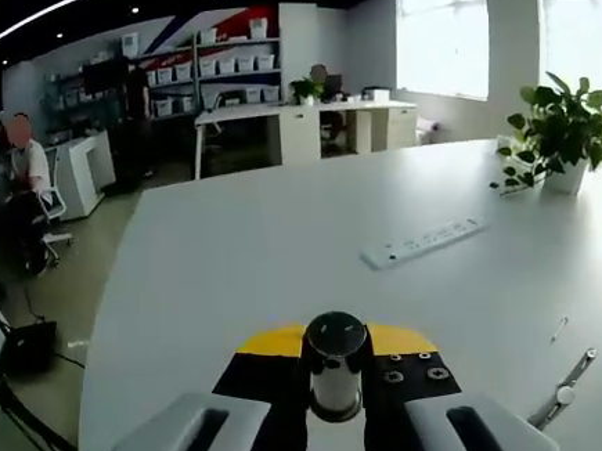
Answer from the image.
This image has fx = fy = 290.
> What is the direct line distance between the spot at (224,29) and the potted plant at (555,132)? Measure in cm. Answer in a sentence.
The segment joining the spot at (224,29) and the potted plant at (555,132) has a length of 543.7 cm.
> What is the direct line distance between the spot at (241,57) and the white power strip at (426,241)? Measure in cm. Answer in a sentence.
The segment joining the spot at (241,57) and the white power strip at (426,241) has a length of 512.8 cm.
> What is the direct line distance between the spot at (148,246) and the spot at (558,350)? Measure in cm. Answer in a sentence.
The segment joining the spot at (148,246) and the spot at (558,350) has a length of 70.8 cm.
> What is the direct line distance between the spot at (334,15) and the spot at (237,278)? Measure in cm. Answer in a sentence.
The segment joining the spot at (334,15) and the spot at (237,278) has a length of 578.6 cm.
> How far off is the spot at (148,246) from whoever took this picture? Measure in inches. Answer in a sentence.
In this image, the depth of the spot at (148,246) is roughly 21.5 in.
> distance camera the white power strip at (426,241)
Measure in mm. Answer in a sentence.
Seen from the camera, the white power strip at (426,241) lies at a depth of 500 mm.
